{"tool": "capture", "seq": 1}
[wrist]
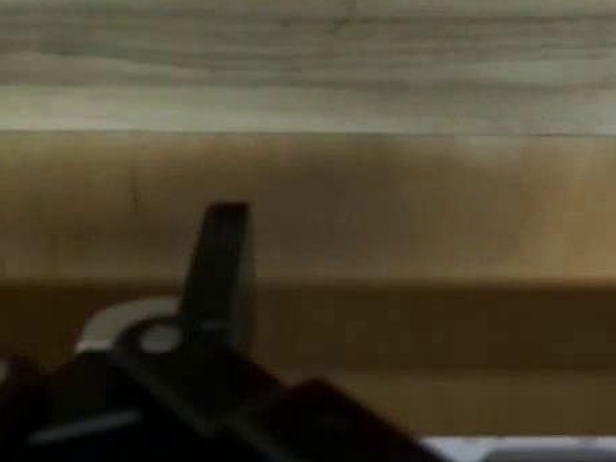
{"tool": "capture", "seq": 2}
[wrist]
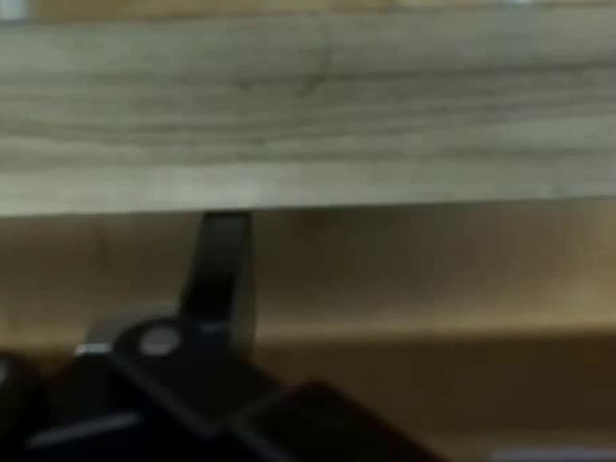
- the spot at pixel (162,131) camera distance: 13 centimetres
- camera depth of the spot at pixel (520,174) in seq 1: 28 centimetres
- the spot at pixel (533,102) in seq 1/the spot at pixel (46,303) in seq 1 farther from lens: the spot at pixel (46,303) in seq 1
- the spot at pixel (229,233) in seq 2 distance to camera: 14 centimetres
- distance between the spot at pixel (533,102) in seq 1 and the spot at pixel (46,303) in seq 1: 18 centimetres
